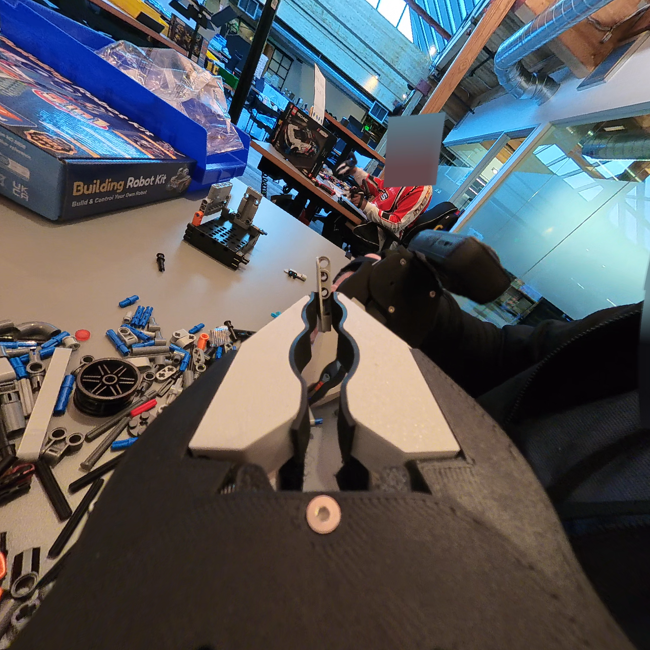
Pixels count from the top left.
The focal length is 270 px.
Find the depth of the spot at pixel (530,349). -> The spot at pixel (530,349) sits about 0.34 m away.
Estimate the distance from the camera to the spot at pixel (452,74). -> Roughly 3.09 m from the viewpoint.
From the viewpoint of this shot, is the spot at pixel (313,174) under 0.8 m away? True or false? -> false
I want to know how far the spot at pixel (633,129) is from the camera. -> Somewhere near 3.00 m.
